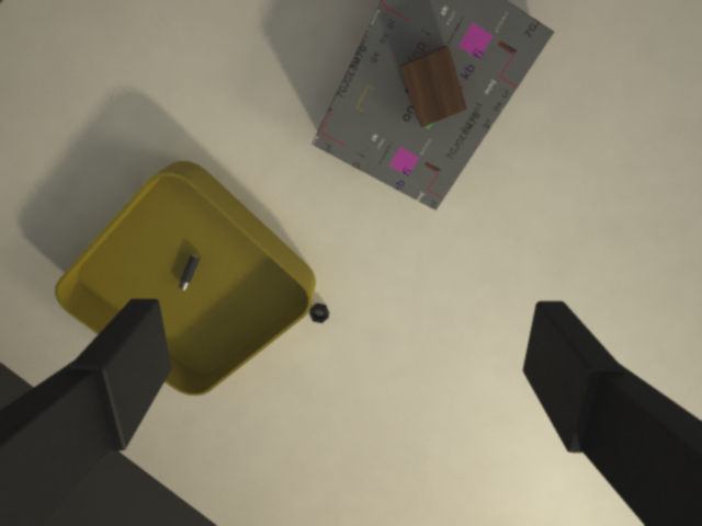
the nut @ x=317, y=317 depth: 505 mm
the block @ x=433, y=86 depth value: 328 mm
Euclidean the box @ x=384, y=106–the nut @ x=317, y=317: 246 mm
the box @ x=384, y=106 depth: 355 mm
the battery @ x=189, y=271 depth from viewpoint: 473 mm
depth at the spot at pixel x=76, y=523: 536 mm
nearer to lens (the spot at pixel x=476, y=492 / the spot at pixel x=512, y=227): the spot at pixel x=512, y=227
camera depth of the tray @ x=221, y=286: 493 mm
